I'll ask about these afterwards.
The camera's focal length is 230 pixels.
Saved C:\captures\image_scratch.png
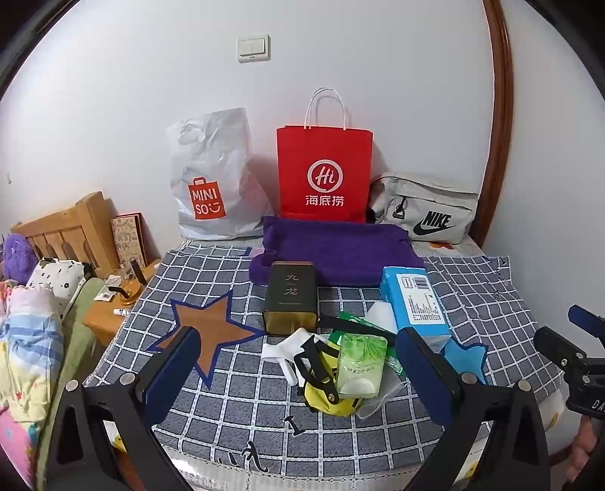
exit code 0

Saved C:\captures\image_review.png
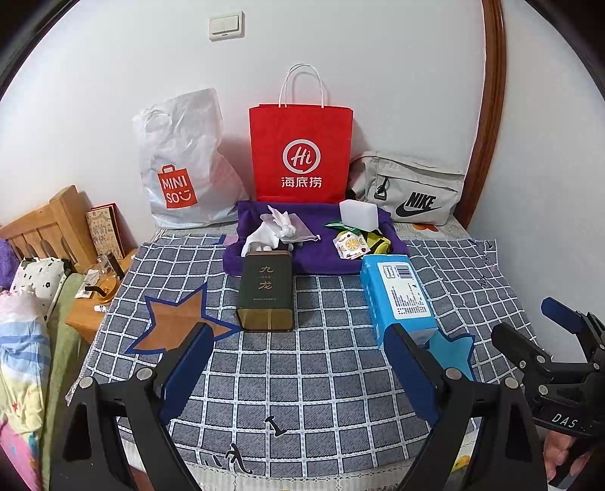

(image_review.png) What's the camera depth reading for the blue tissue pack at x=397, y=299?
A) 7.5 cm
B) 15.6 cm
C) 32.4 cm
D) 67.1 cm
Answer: C
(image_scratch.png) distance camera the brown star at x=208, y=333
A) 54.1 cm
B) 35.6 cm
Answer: B
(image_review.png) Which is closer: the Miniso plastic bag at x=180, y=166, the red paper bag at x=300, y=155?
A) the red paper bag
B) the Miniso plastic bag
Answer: B
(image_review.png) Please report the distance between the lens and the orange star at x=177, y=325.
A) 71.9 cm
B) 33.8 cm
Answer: B
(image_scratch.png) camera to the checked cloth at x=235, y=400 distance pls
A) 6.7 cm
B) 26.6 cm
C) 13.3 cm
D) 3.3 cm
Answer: B
